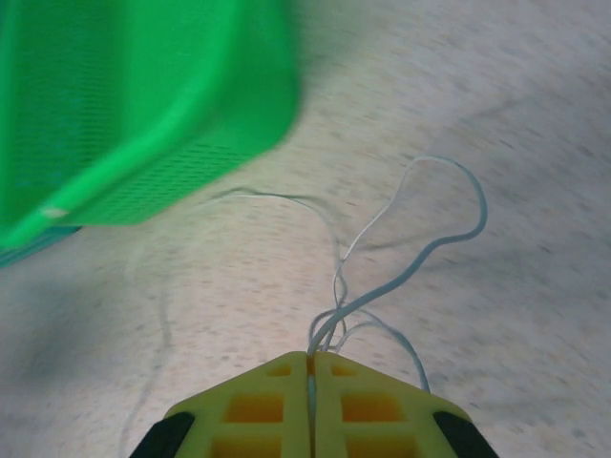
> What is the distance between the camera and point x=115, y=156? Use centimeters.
~17.8 cm
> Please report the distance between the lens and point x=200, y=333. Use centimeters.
~26.0 cm
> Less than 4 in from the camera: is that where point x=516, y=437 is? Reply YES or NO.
NO
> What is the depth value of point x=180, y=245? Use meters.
~0.290 m
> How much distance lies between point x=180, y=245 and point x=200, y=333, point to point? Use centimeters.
~7.2 cm
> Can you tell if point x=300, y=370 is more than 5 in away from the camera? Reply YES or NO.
NO
